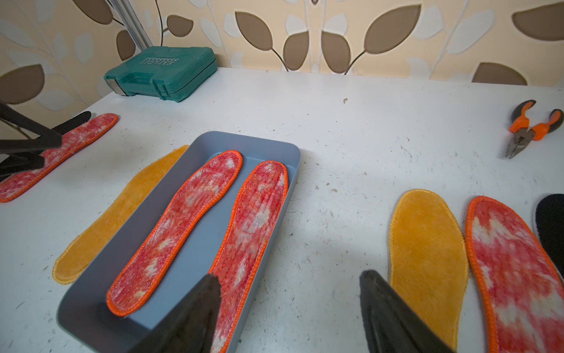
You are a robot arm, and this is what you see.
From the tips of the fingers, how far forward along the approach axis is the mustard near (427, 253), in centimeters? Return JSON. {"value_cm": 9.9}
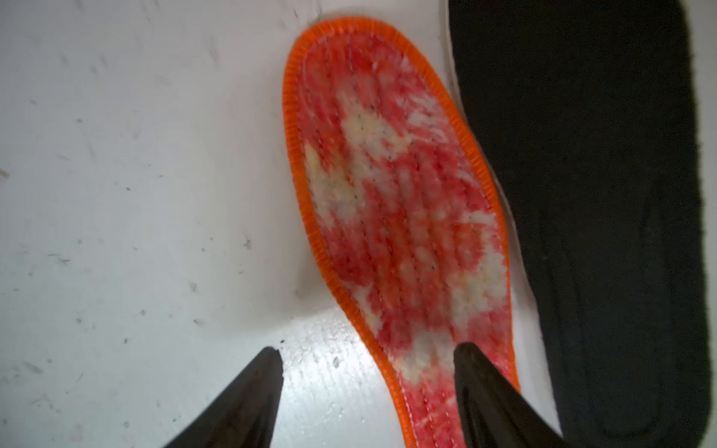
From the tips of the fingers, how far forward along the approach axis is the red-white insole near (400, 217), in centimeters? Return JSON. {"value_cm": 2.9}
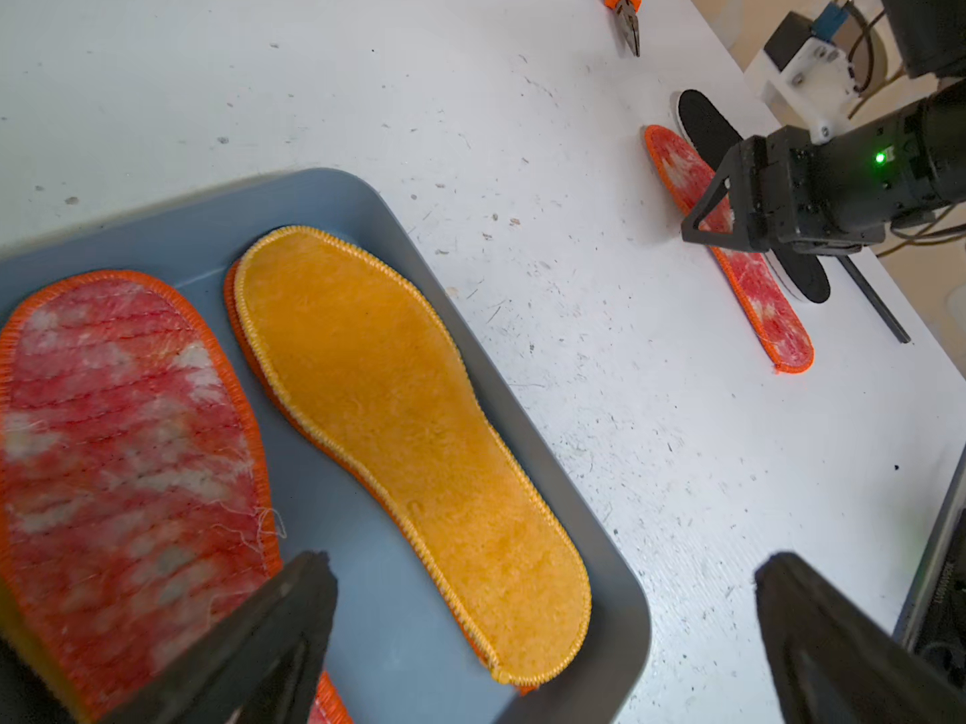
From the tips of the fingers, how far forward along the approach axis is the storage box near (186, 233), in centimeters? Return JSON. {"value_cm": 13.0}
